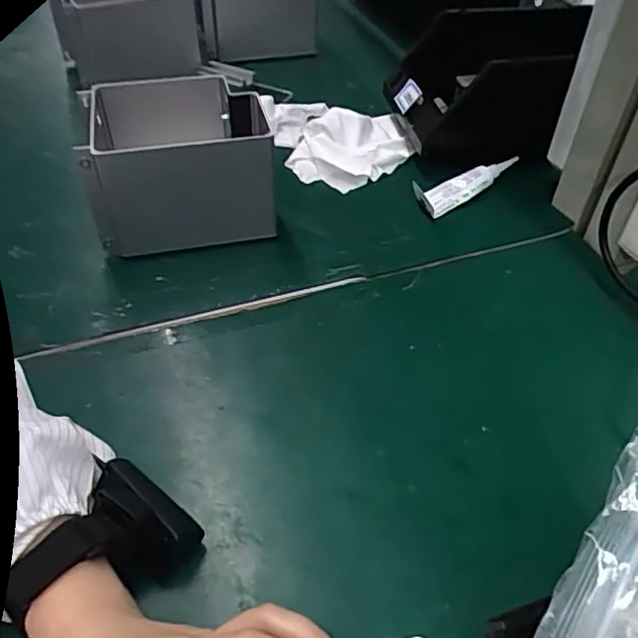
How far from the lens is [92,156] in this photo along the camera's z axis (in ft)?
1.515

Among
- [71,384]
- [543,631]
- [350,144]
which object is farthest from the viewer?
[350,144]

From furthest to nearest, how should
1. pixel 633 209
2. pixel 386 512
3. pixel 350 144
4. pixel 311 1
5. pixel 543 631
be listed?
pixel 311 1
pixel 350 144
pixel 633 209
pixel 386 512
pixel 543 631

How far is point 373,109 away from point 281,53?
0.586 feet

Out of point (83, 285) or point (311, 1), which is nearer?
point (83, 285)

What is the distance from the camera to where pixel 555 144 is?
57.6cm

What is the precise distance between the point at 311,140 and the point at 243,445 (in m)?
0.381

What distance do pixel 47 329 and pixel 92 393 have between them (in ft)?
0.264

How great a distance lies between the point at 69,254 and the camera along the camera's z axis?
0.539 meters

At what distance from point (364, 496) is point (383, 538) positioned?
0.030 m

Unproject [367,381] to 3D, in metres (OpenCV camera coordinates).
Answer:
(0.037, 0.048, 0.451)

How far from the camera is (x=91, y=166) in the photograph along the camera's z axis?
18.63 inches

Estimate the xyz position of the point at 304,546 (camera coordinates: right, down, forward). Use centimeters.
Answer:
(-0.9, 14.2, 37.1)

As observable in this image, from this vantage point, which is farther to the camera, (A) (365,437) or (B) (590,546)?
(A) (365,437)

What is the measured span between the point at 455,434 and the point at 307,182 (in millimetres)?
326

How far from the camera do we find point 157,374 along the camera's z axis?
1.474 feet

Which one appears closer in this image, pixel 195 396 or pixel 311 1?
pixel 195 396

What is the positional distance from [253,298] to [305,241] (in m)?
0.094

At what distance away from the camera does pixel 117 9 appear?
77.5 centimetres

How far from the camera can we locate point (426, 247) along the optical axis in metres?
0.559

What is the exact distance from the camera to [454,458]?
0.419 metres

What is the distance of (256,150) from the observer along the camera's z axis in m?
0.493

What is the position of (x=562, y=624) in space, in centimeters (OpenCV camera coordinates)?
(8.8, 11.0, 21.5)
